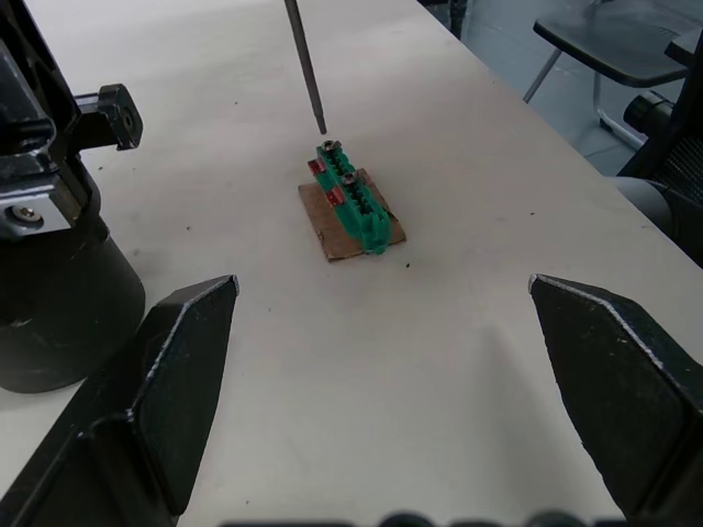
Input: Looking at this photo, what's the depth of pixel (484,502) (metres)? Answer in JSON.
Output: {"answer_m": 0.09}
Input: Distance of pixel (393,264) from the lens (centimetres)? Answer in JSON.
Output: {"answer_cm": 14}
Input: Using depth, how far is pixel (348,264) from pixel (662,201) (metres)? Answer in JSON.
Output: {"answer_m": 0.25}
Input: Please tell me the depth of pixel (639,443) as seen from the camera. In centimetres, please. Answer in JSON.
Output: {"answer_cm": 7}
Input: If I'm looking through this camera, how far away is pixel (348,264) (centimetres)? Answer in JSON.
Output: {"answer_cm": 14}
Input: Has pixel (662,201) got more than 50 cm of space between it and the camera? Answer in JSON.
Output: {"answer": false}
